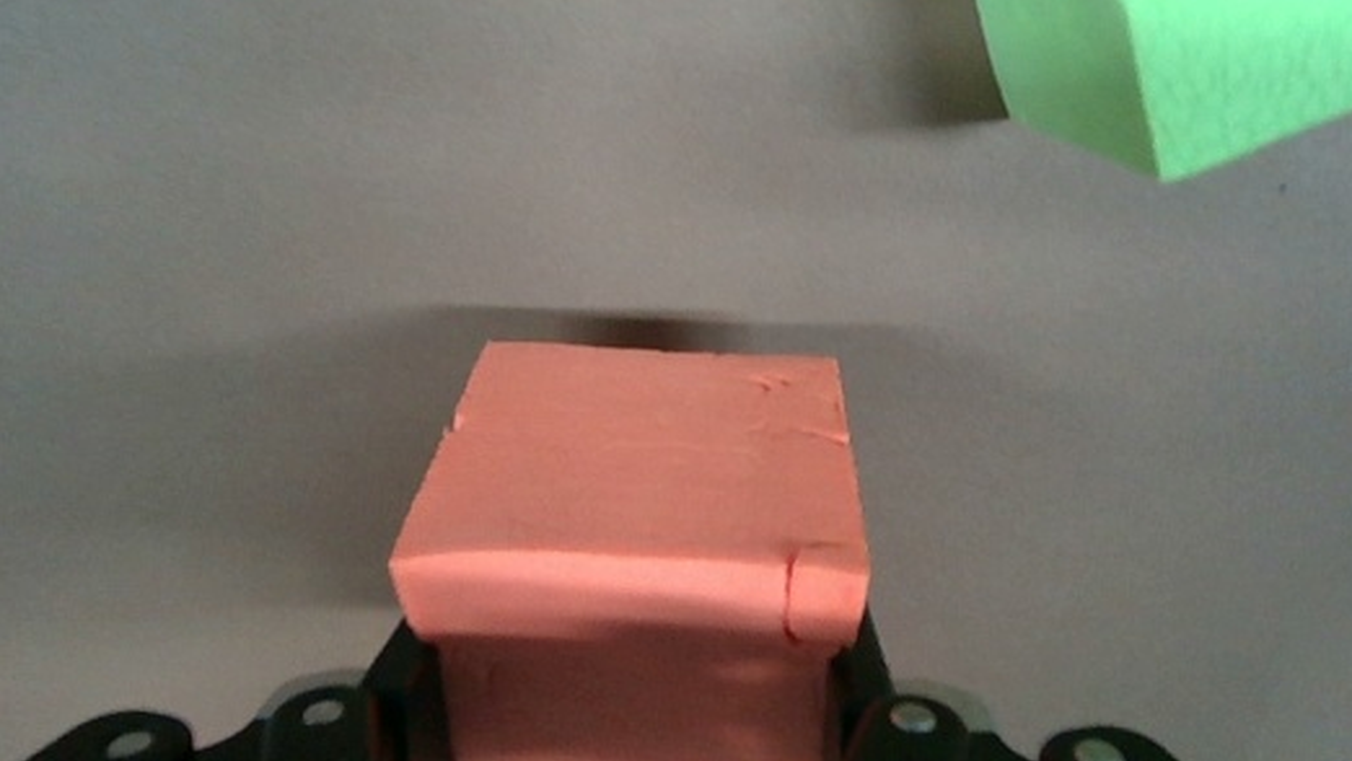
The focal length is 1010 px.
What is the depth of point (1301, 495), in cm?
23.6
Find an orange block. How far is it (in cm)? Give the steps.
Location: (633, 570)
Edges: (402, 605), (855, 628)
Size in pixels = √((855 - 402)² + (628 - 605)²) = 454 px
Real size ≈ 5.8 cm
Distance = focal length · real size / size in pixels = 1010 · 5.8 / 454 = 12.9 cm
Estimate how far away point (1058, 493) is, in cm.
22.9
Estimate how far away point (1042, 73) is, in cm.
17.7
